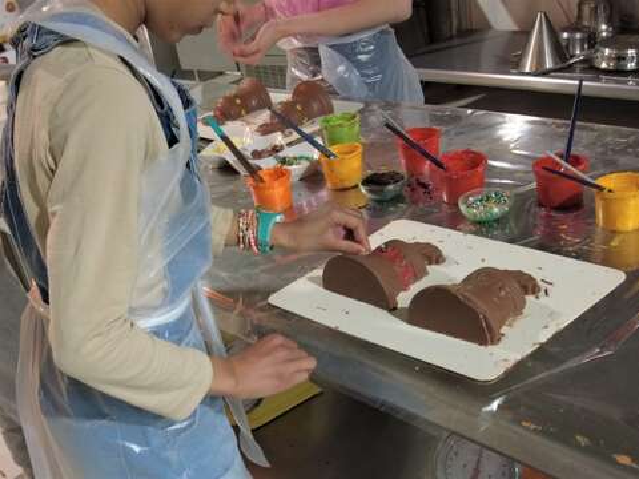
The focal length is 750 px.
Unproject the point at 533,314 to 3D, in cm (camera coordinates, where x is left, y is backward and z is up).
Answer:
(-31, -106, -11)

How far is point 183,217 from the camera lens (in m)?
0.96

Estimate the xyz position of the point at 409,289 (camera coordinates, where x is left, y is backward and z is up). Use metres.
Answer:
(-0.14, -1.18, -0.08)

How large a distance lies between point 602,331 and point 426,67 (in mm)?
2273

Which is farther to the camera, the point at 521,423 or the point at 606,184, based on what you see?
the point at 606,184

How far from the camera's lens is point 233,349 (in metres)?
1.57

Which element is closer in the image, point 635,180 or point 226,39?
point 635,180

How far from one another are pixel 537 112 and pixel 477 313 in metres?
2.14

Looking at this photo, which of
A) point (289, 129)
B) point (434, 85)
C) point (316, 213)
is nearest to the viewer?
point (316, 213)

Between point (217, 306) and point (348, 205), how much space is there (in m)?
0.42

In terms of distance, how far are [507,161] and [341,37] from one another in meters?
0.83

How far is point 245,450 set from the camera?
129 cm

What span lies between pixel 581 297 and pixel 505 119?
876mm

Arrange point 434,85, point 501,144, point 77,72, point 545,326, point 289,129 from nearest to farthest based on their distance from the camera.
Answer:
point 77,72 < point 545,326 < point 501,144 < point 289,129 < point 434,85

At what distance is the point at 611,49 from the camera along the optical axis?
2649mm

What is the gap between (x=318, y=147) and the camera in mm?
1583

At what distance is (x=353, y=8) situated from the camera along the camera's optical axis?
6.88 ft

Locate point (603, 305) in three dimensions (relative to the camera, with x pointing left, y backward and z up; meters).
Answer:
(-0.40, -1.06, -0.09)

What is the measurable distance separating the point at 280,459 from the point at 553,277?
0.76 meters

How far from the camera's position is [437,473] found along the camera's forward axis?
4.88ft

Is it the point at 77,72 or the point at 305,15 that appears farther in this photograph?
the point at 305,15

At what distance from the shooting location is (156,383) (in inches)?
34.4

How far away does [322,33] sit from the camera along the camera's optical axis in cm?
214
